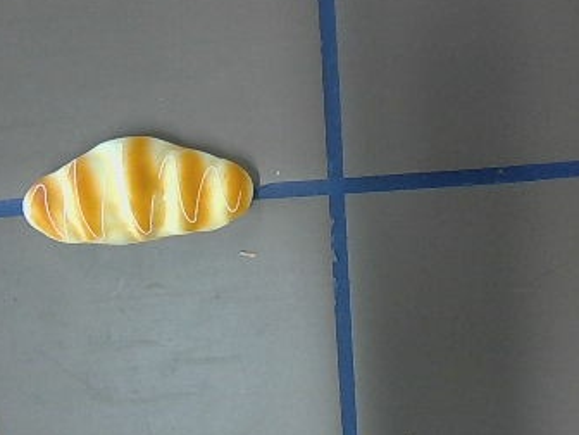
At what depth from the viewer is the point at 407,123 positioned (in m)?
0.492

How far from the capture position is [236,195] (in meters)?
0.479

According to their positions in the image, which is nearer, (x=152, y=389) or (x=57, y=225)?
(x=57, y=225)

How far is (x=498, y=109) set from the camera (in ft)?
1.601

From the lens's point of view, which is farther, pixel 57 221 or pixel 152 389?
pixel 152 389

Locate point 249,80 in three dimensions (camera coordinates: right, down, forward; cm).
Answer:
(-2.4, -8.2, 49.3)

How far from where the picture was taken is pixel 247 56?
492mm

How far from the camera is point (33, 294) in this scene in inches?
20.24

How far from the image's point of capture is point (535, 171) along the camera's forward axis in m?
0.491

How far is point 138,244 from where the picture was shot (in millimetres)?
507

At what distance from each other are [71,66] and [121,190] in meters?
0.088

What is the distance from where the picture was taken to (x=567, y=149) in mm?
488

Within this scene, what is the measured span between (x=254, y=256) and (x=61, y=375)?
5.87 inches

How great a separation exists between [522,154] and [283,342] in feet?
0.616

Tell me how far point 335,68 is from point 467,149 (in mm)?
94

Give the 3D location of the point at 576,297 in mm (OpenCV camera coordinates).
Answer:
(179, 50, 498)

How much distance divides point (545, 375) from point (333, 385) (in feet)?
0.444

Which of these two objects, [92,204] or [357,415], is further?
[357,415]

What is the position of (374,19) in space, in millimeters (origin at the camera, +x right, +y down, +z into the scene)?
(50, -116, 486)

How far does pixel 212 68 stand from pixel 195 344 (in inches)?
6.75

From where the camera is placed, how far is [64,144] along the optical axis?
50.3 cm
